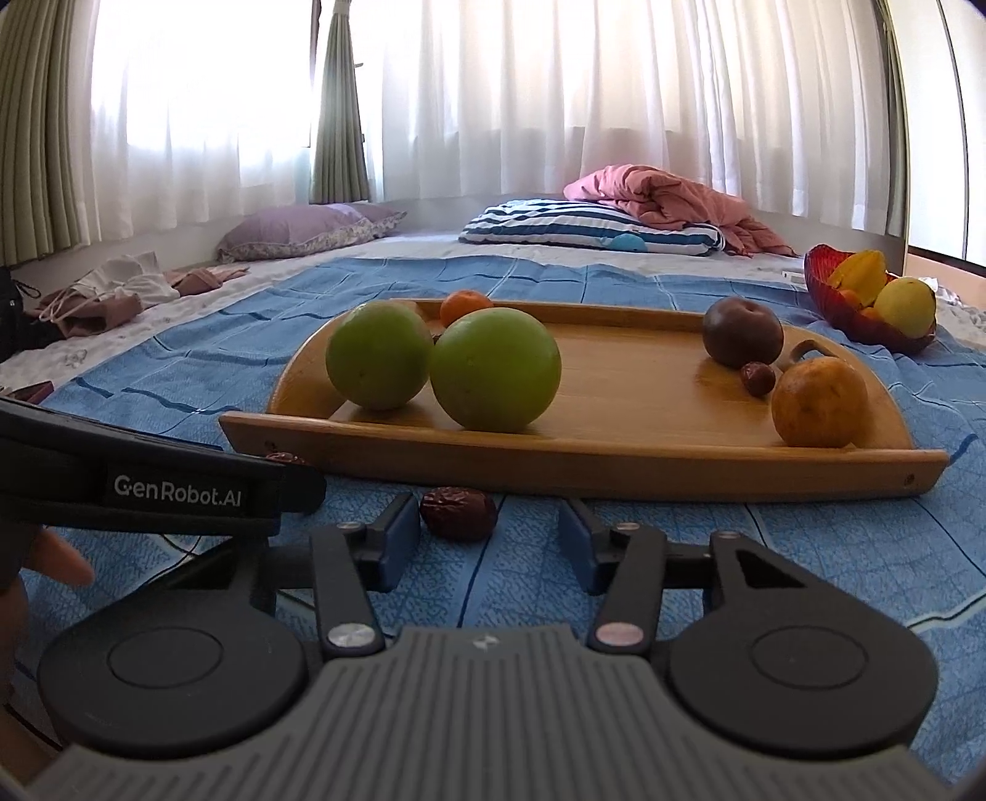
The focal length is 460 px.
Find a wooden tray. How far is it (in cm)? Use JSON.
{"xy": [645, 418], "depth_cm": 23.7}
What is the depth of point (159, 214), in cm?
92.7
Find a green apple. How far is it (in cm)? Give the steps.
Location: (494, 363)
Edge pixels: (431, 370), (561, 370)
Size in pixels = 561 - 431 = 130 px
Physical size: about 5.9 cm
Distance from the camera = focal length * physical size / size in pixels = 460 * 5.9 / 130 = 20.9 cm
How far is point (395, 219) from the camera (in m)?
1.639
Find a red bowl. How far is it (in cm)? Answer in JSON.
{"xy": [823, 260], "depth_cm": 49.2}
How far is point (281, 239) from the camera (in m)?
1.171
